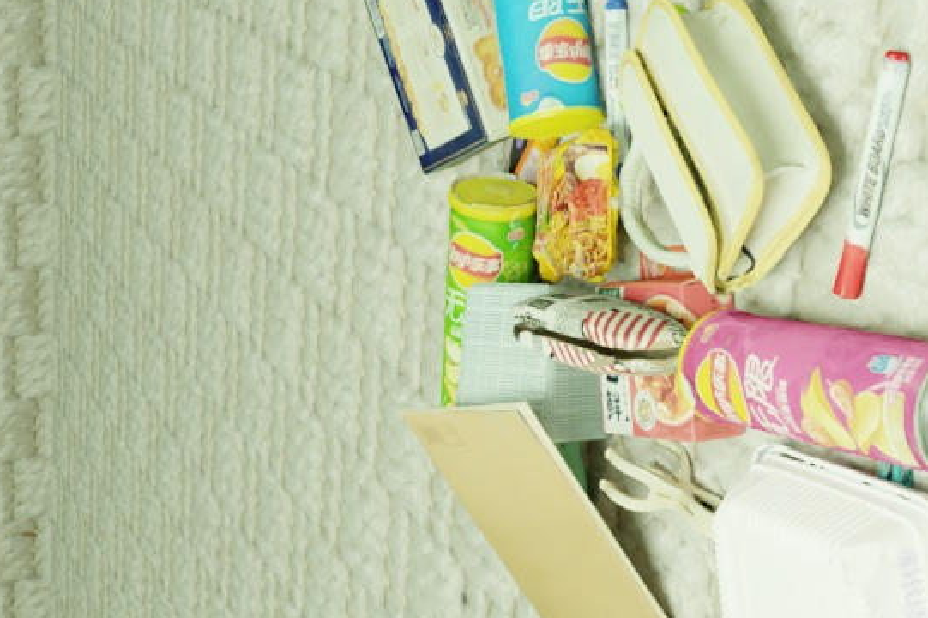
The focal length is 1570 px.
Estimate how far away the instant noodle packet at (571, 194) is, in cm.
113.1
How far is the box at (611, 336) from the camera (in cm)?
102.0
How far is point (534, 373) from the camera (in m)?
1.101
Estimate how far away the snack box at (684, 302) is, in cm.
105.3
